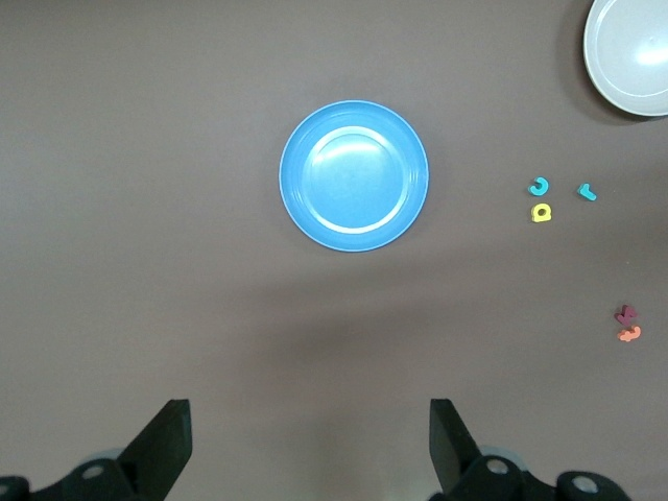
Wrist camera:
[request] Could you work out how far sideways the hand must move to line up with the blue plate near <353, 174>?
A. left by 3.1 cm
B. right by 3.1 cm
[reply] B. right by 3.1 cm
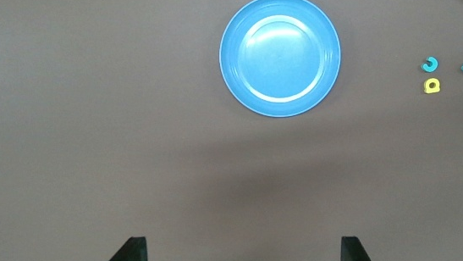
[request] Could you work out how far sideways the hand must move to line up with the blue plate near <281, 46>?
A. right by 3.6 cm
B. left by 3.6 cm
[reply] A. right by 3.6 cm
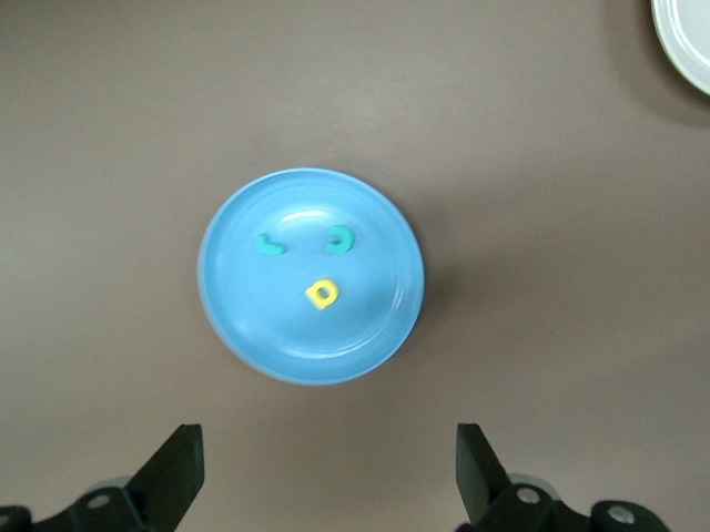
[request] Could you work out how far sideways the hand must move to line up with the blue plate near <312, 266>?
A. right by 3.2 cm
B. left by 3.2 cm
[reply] B. left by 3.2 cm
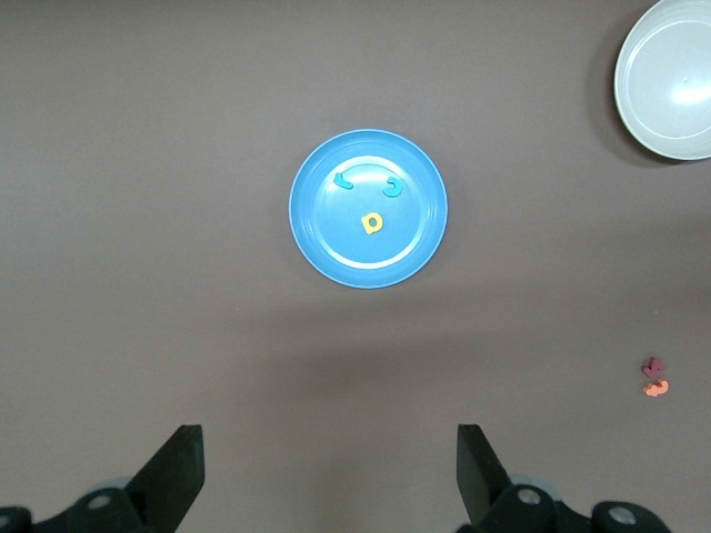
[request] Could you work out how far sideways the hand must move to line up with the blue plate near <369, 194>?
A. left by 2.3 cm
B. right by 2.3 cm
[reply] B. right by 2.3 cm
